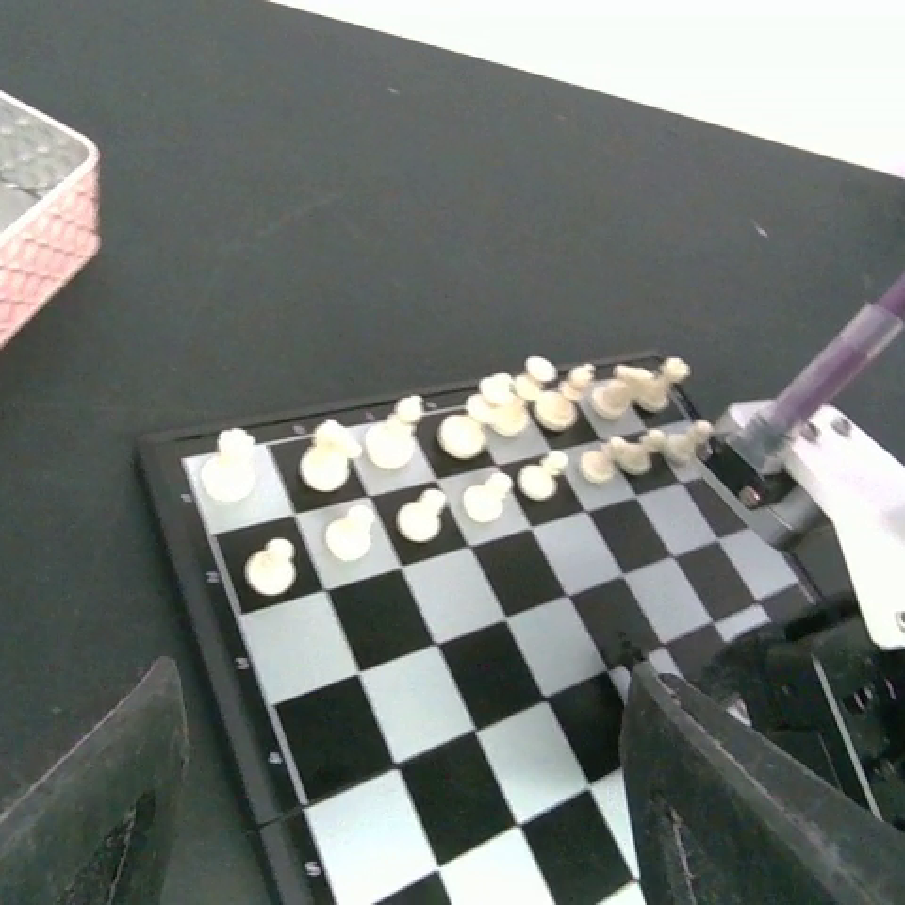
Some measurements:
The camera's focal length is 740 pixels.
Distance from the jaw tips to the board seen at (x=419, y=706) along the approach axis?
119 millimetres
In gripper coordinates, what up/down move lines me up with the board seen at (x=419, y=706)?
114 millimetres down
